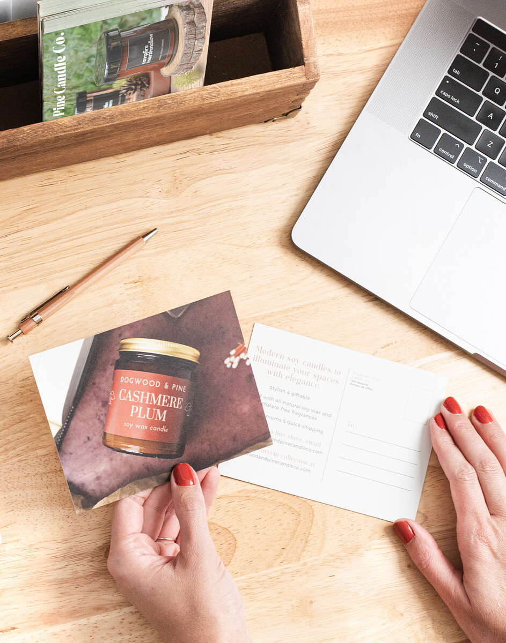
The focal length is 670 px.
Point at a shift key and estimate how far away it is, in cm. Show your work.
Position in the image: (452, 121)
Endpoints: (427, 106), (477, 136)
Apparent size = √((477 - 427)² + (136 - 106)²) = 58 px
Real size ≈ 4.1 cm
Distance from the camera = focal length · real size / apparent size = 670 · 4.1 / 58 = 47.4 cm
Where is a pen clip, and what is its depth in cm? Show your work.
Position in the image: (44, 303)
Endpoints: (21, 321), (67, 286)
Apparent size = √((67 - 21)² + (321 - 286)²) = 58 px
Real size ≈ 4.1 cm
Distance from the camera = focal length · real size / apparent size = 670 · 4.1 / 58 = 47.4 cm
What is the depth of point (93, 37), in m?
0.390
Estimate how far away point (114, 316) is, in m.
0.479
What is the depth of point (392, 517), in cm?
49.3
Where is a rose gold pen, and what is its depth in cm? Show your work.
Position in the image: (77, 288)
Endpoints: (7, 338), (156, 229)
Apparent size = √((156 - 7)² + (338 - 229)²) = 185 px
Real size ≈ 12.9 cm
Distance from the camera = focal length · real size / apparent size = 670 · 12.9 / 185 = 46.7 cm
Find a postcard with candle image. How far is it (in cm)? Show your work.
Position in the image: (151, 399)
Endpoints: (55, 440), (248, 359)
Apparent size = √((248 - 55)² + (440 - 359)²) = 209 px
Real size ≈ 14.2 cm
Distance from the camera = focal length · real size / apparent size = 670 · 14.2 / 209 = 45.5 cm
